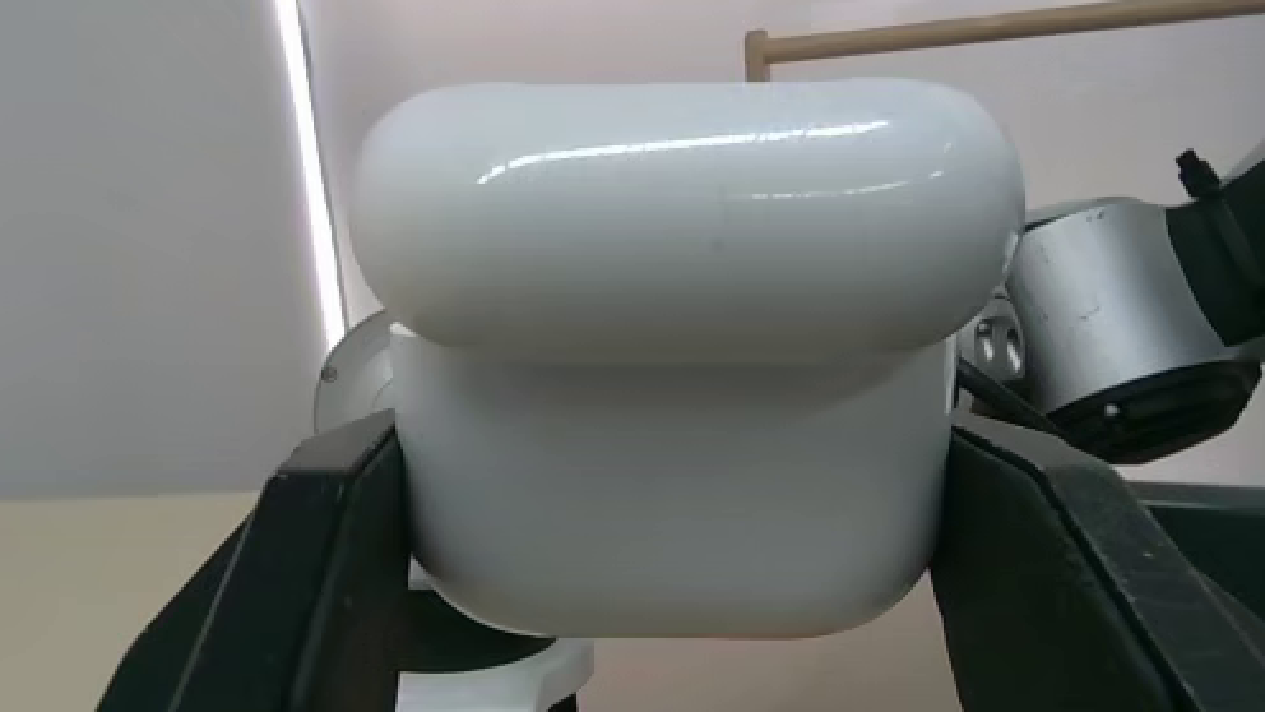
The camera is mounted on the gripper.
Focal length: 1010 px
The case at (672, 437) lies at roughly 8.8 cm from the camera.
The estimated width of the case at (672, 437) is 4.8 cm.
